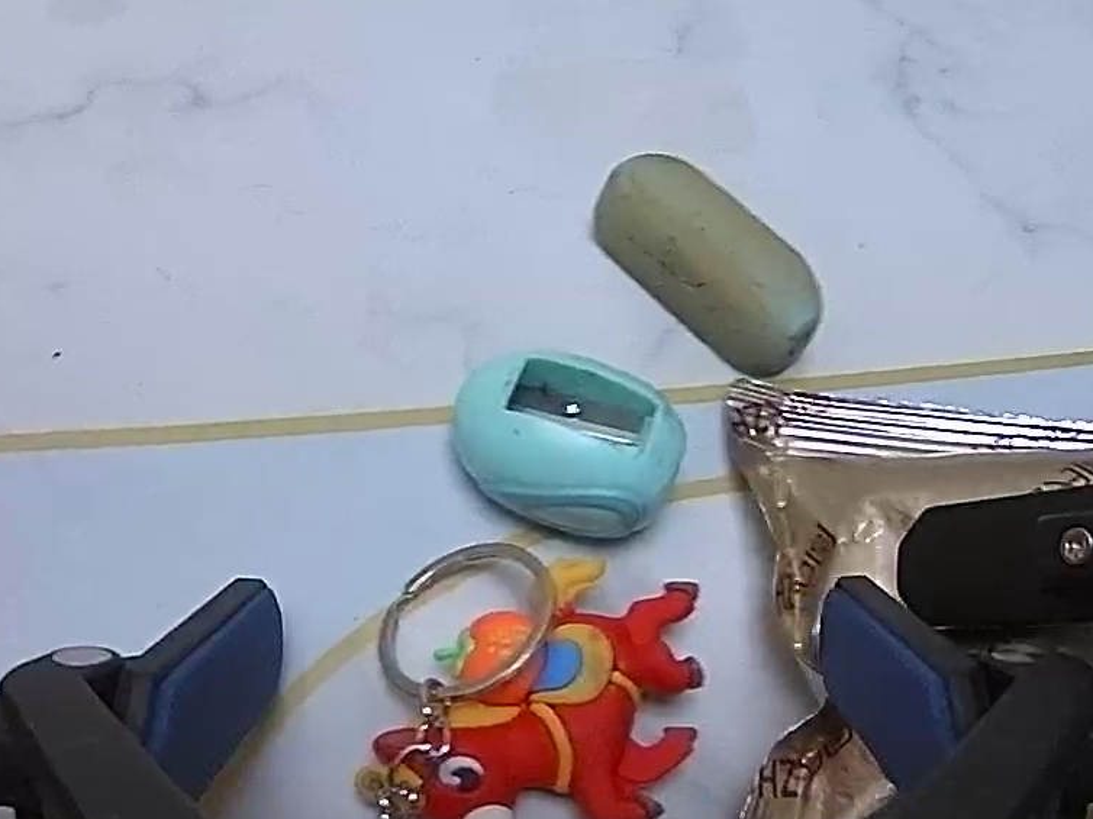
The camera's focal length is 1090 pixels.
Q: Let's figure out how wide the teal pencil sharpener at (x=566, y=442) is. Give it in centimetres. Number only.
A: 3.9
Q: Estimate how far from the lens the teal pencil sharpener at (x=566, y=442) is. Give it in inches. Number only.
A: 6.9
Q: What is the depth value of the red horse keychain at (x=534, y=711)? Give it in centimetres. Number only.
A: 15.4
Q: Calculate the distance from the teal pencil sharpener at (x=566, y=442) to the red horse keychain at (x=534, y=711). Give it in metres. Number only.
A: 0.044
